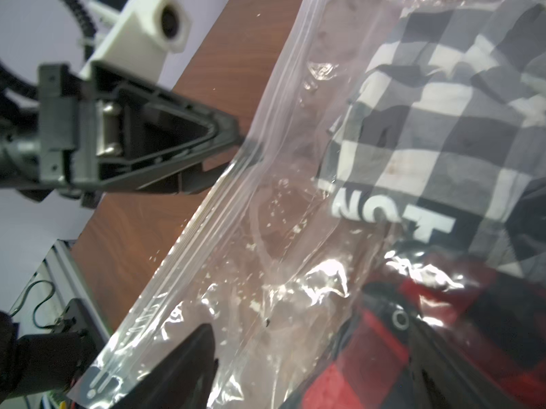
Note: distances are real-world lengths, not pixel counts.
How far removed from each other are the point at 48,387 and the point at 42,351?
42 mm

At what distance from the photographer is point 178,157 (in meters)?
0.165

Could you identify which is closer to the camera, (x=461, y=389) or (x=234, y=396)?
(x=461, y=389)

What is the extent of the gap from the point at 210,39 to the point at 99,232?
0.489m

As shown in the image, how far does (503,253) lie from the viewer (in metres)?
0.124

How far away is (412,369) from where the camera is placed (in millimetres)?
86

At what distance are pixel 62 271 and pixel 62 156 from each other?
1.668 feet

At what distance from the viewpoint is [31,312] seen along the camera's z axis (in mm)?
518

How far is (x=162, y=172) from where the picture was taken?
16.7 centimetres

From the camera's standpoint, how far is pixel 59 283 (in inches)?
20.45

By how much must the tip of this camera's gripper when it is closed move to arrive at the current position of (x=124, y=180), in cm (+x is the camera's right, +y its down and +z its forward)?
(-10.6, -6.5, 6.4)

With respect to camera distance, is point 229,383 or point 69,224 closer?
point 229,383

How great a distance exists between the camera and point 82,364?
0.362m

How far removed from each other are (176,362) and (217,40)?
2.146ft

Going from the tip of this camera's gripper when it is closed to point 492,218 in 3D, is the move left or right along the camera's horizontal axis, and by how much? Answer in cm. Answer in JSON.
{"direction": "right", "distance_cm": 12.2}

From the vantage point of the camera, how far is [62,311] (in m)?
0.471

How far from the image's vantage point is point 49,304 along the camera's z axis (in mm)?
503

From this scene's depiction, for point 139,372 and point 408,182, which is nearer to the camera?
point 408,182

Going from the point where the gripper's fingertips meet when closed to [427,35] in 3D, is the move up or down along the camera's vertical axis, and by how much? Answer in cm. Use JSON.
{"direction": "up", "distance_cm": 18.1}

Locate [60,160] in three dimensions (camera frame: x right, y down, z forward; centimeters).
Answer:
(-13.1, -2.5, 15.9)

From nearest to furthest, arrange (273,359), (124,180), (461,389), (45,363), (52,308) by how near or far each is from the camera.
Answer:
1. (461,389)
2. (124,180)
3. (273,359)
4. (45,363)
5. (52,308)

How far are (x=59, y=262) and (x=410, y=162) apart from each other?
698mm

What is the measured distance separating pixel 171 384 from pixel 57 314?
0.558 metres

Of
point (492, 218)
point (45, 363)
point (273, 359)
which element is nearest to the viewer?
point (492, 218)

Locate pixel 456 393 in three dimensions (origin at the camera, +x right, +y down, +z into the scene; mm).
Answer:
(51, 49, 58)

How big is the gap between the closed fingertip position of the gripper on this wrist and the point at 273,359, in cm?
15.9

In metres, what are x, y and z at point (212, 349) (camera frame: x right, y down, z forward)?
(-0.024, 0.055, 0.097)
